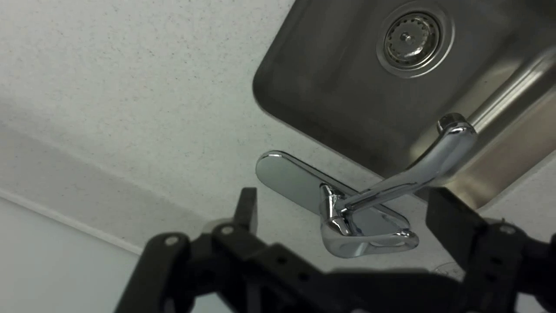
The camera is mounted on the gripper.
**which is nearer, pixel (87, 163) or pixel (359, 108)**
pixel (87, 163)

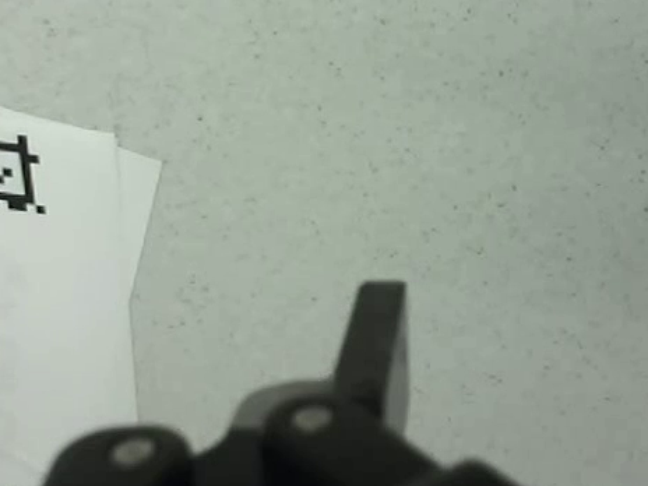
**which is nearer, pixel (358, 219) or pixel (594, 42)**
pixel (594, 42)

